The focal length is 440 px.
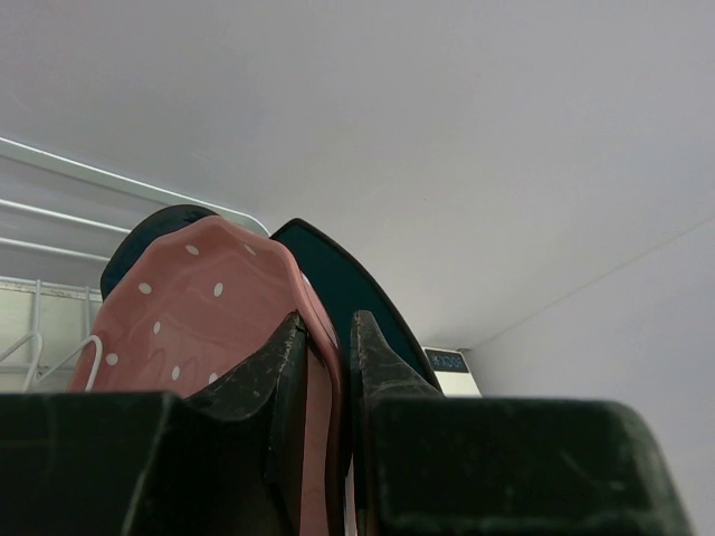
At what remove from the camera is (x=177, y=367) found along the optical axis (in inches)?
7.77

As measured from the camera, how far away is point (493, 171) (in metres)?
0.364

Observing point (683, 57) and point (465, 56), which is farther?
point (683, 57)

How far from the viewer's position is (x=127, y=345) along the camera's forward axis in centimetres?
21.7

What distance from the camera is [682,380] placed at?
21.72 inches

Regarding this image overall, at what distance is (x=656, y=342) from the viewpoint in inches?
22.68

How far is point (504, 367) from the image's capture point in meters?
0.700

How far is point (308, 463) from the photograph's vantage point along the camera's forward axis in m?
0.124

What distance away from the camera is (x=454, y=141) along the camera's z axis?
1.054 feet

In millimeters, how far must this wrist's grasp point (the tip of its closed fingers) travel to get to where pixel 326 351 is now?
21

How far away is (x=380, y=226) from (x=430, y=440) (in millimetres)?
355

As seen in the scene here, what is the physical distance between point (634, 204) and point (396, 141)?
32.9cm

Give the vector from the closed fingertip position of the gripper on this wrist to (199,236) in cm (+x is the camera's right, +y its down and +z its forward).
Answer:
(-5.9, -3.2, 3.8)

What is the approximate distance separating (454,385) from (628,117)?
402 mm

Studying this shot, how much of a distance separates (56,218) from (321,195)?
0.172 meters

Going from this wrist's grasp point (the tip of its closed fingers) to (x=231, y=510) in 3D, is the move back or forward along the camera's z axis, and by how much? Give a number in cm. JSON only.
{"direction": "back", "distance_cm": 9.0}

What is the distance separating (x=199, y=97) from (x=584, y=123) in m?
0.289

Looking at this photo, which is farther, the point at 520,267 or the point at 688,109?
the point at 520,267

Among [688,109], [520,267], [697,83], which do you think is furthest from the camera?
[520,267]

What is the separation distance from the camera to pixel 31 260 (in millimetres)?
277

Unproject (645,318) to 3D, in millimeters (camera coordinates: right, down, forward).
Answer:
(402, 63, 589)

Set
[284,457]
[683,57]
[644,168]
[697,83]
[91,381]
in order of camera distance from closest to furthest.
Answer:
[284,457]
[91,381]
[683,57]
[697,83]
[644,168]

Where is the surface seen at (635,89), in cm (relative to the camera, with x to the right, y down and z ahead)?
(21.5, -13.7, 32.5)

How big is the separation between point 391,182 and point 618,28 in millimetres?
174

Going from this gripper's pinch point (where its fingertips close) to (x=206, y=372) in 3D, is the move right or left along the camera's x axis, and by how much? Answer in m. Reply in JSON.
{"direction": "left", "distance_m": 0.056}

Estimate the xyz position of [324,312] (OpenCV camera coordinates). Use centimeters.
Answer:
(-0.8, 1.3, 14.0)

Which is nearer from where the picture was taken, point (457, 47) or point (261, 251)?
point (261, 251)
